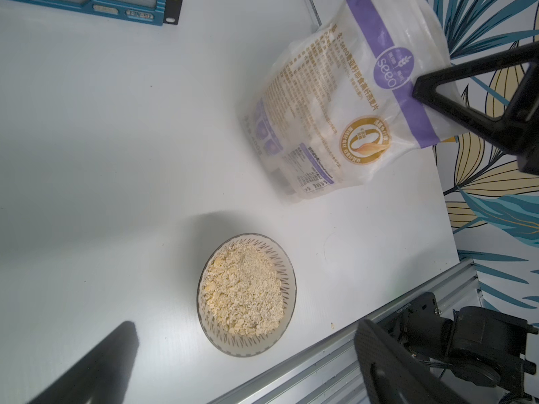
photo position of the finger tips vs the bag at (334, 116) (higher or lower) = Lower.
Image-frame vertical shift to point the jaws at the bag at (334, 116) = Up.
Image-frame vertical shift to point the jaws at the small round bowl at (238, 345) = Down.
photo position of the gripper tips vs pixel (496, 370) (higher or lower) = Higher.
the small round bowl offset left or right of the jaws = 0.7 cm left.
